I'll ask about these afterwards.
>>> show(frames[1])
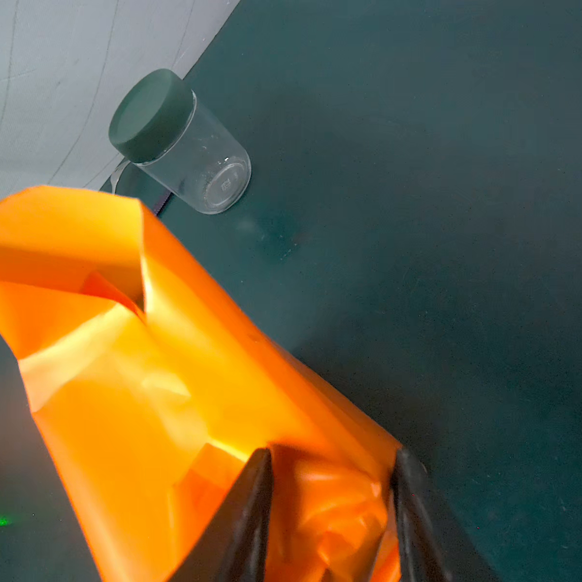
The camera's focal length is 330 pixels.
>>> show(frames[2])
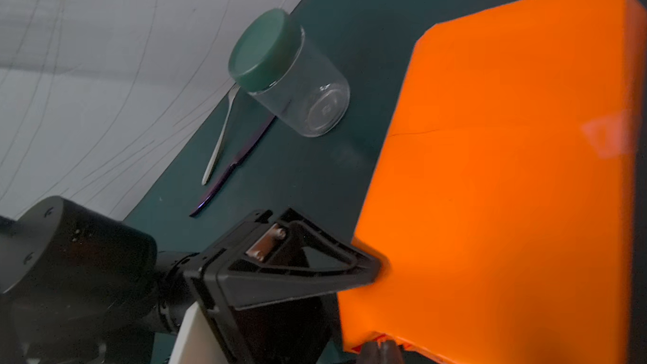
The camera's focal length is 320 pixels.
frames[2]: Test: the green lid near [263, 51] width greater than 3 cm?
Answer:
yes
